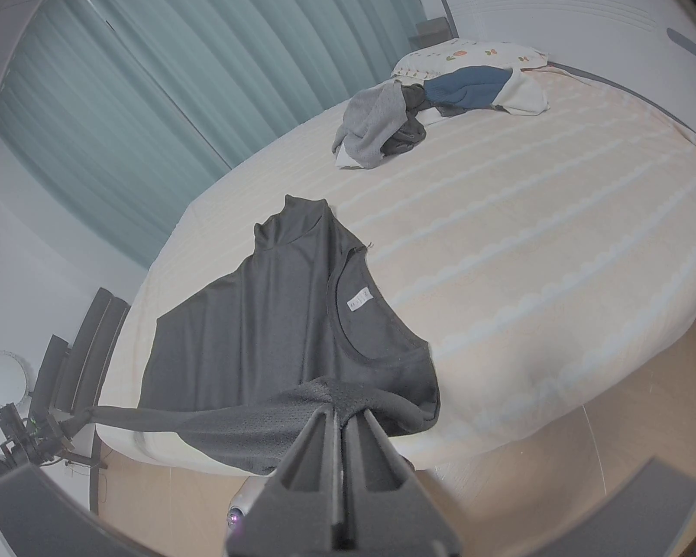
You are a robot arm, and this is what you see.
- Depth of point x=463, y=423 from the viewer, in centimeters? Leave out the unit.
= 16.2
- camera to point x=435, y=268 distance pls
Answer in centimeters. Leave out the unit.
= 25.9
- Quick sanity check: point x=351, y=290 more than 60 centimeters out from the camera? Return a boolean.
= false
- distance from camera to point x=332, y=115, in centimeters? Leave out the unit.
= 91.8
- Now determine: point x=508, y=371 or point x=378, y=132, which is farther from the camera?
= point x=378, y=132
